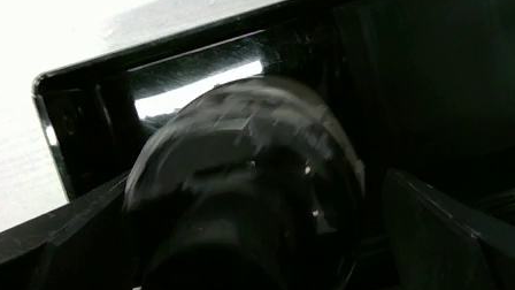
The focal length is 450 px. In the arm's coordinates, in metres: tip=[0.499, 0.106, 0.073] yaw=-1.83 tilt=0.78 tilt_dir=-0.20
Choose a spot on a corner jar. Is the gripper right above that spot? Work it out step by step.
Corner jar: pixel (235, 210)
Spot straight below the gripper: (265, 179)
Offset right in the image ≈ 0.000 m
Offset up in the image ≈ 0.009 m (measured in the arm's xy plane; from this camera angle, the point appears below the landing spot)
Image right, in the arm's axes = (cos(yaw), sin(yaw)) = (cos(-1.83), sin(-1.83)) = (-0.256, -0.967)
Image up, in the arm's axes = (-sin(yaw), cos(yaw)) = (0.967, -0.256)
Move = offset right × image right + offset up × image up = 0.000 × (-0.256, -0.967) + 0.009 × (0.967, -0.256) = (0.009, -0.002) m
New position = tip + move = (0.499, 0.106) + (0.009, -0.002) = (0.508, 0.104) m
Distance to move = √(0.009² + (-0.002)²) = 0.009 m
Lined up (within 0.02 m)? 0.009 < 0.02, so yes
